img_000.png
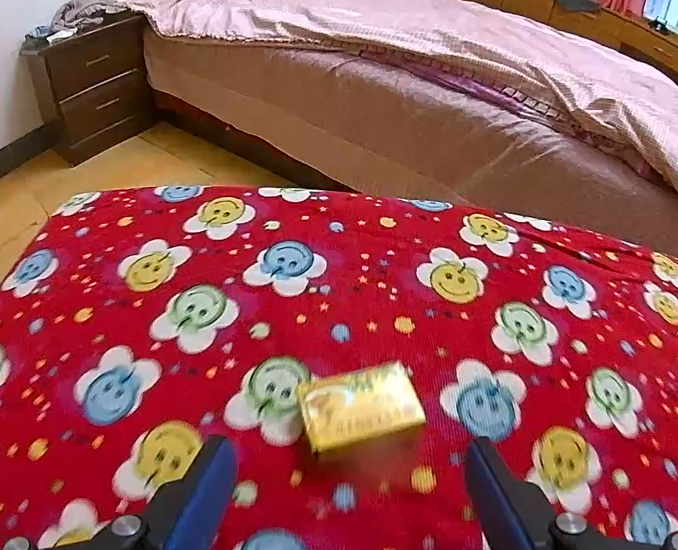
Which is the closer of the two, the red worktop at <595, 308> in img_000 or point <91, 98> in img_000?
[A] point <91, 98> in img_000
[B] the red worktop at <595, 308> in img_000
B

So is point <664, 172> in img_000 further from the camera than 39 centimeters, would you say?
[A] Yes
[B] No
A

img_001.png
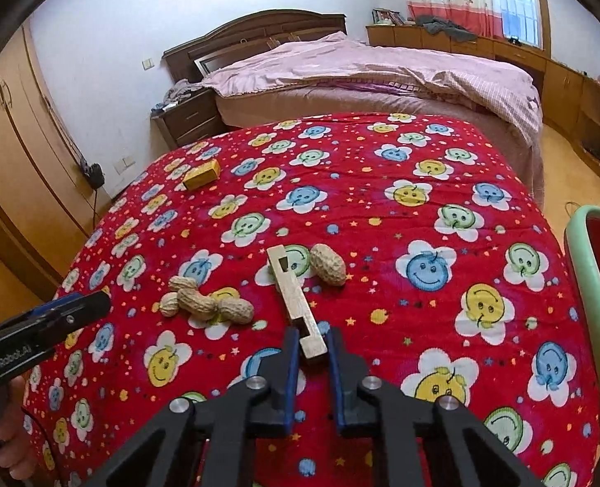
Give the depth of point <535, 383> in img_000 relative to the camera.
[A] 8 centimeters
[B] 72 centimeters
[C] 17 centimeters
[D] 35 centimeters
C

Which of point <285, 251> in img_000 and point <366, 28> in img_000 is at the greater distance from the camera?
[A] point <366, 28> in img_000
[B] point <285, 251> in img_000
A

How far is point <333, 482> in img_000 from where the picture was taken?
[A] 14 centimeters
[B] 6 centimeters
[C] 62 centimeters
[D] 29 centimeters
A

